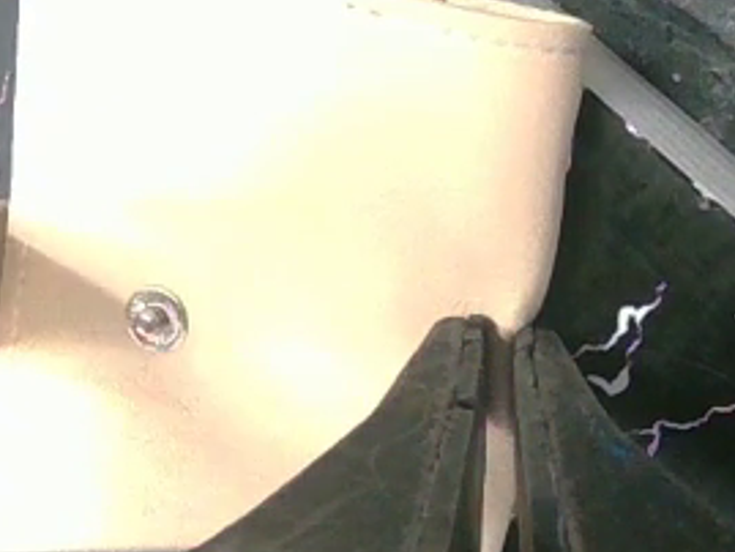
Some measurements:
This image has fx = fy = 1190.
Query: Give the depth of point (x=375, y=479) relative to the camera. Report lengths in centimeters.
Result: ~9.4 centimeters
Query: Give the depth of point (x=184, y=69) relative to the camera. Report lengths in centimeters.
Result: ~15.2 centimeters
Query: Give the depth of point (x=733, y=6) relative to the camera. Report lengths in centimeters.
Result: ~14.3 centimeters
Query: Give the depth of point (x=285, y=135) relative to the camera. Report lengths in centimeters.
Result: ~14.8 centimeters
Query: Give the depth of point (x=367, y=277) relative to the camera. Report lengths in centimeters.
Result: ~14.9 centimeters
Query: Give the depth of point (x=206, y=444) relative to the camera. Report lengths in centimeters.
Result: ~16.7 centimeters
